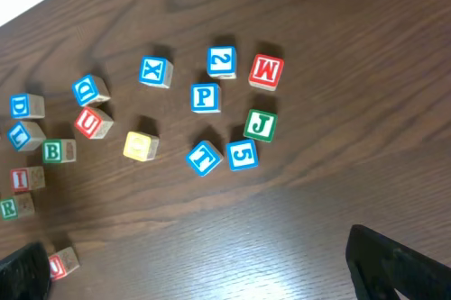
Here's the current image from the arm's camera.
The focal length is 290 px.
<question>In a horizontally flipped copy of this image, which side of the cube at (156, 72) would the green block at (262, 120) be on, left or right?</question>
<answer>left</answer>
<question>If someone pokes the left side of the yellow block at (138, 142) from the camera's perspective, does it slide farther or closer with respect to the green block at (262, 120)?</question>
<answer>closer</answer>
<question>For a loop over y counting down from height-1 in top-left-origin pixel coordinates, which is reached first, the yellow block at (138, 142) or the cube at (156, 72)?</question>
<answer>the yellow block</answer>
